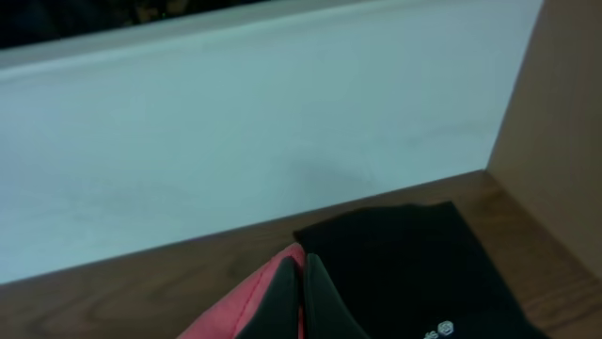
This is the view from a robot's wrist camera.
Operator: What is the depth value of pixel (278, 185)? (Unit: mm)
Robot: 562 millimeters.
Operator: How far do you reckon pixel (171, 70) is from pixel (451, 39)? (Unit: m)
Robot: 0.400 meters.
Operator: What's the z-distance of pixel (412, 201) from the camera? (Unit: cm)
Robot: 60.6 centimeters.
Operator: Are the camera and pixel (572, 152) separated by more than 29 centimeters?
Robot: Yes.
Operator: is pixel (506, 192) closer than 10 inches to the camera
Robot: No.
